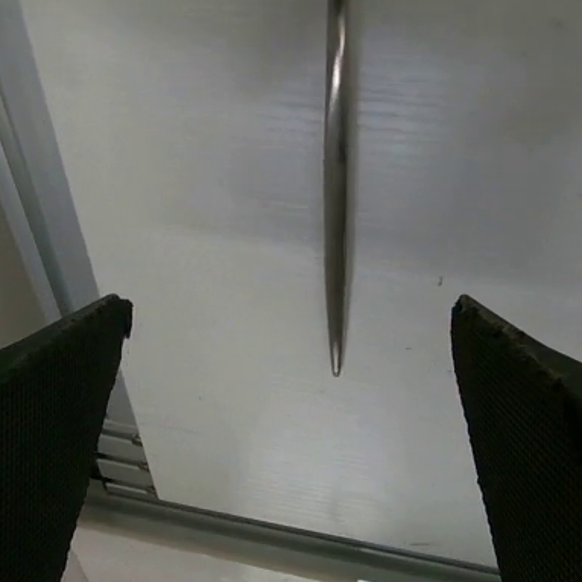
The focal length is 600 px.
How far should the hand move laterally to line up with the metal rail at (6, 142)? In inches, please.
Estimate: 4 inches left.
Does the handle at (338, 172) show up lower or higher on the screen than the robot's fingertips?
The handle at (338, 172) is higher in the camera image.
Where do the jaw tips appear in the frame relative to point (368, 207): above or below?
The jaw tips appear below point (368, 207) in the frame.
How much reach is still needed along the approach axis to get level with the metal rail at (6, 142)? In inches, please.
Around 3 inches to go.
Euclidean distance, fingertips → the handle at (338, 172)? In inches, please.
roughly 2 inches
